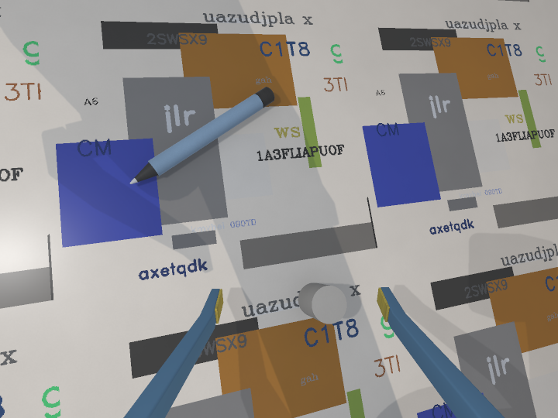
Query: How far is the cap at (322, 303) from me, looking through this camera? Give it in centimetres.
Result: Roughly 18.6 cm from the viewpoint.
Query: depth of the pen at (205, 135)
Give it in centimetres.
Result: About 20.3 cm from the camera.
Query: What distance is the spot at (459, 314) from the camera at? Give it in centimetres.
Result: Looks like 23.5 cm.
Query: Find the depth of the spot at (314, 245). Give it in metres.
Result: About 0.219 m from the camera.
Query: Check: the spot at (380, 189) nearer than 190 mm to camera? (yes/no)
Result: No
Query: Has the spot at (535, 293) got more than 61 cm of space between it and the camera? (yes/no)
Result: No
